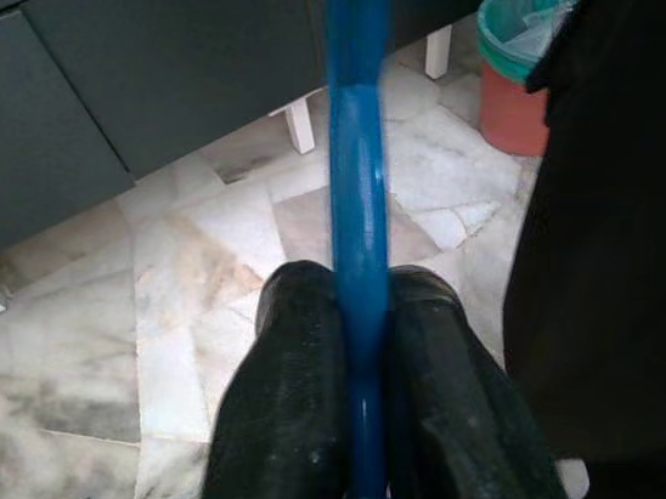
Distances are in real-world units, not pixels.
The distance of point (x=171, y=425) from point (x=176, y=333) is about 162 millimeters.
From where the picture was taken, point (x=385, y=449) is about 74 millimeters away.
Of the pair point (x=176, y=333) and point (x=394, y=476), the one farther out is point (x=176, y=333).
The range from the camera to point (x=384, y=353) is 77 millimeters.
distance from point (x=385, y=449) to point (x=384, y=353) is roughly 14 millimeters
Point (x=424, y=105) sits 1106 millimeters from the camera.
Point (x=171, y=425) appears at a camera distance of 794 millimeters.
